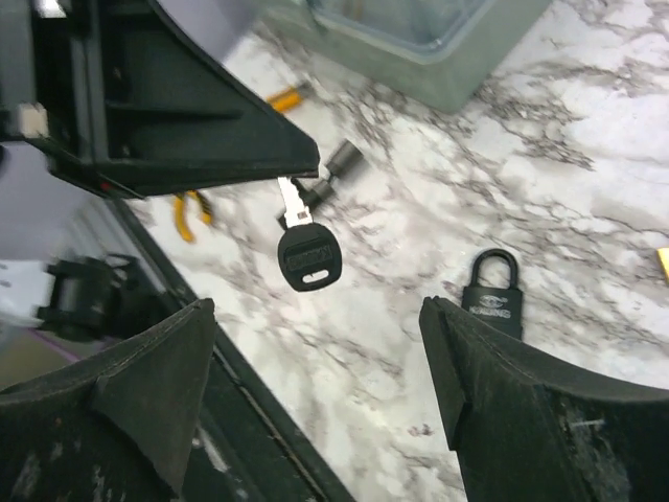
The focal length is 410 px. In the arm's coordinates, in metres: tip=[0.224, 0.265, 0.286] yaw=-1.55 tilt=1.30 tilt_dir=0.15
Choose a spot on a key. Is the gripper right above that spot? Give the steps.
Key: pixel (308, 257)
Where the gripper would land: (457, 378)
Error right in the picture ≈ -0.012 m
Error up in the picture ≈ 0.026 m
Picture right, in the arm's axes = (cos(yaw), sin(yaw)) = (cos(-1.55), sin(-1.55)) = (0.021, -1.000)
Picture up, in the arm's axes = (-sin(yaw), cos(yaw)) = (1.000, 0.021)
Move = error right × picture right + error up × picture up = -0.012 × (0.021, -1.000) + 0.026 × (1.000, 0.021) = (0.026, 0.013) m
Goal = tip + move = (0.224, 0.265) + (0.026, 0.013) = (0.250, 0.278) m
Distance to move = √(0.026² + 0.013²) = 0.029 m
Lined up (within 0.02 m)? 0.029 ≥ 0.02, so no
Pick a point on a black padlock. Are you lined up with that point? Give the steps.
Black padlock: pixel (493, 296)
Where the gripper would land: (457, 378)
Error right in the picture ≈ 0.044 m
Error up in the picture ≈ 0.064 m
Picture right, in the arm's axes = (cos(yaw), sin(yaw)) = (cos(-1.55), sin(-1.55)) = (0.021, -1.000)
Picture up, in the arm's axes = (-sin(yaw), cos(yaw)) = (1.000, 0.021)
Move = error right × picture right + error up × picture up = 0.044 × (0.021, -1.000) + 0.064 × (1.000, 0.021) = (0.065, -0.043) m
Goal = tip + move = (0.224, 0.265) + (0.065, -0.043) = (0.289, 0.222) m
Distance to move = √(0.065² + (-0.043)²) = 0.078 m
Lined up (within 0.02 m)? 0.078 ≥ 0.02, so no
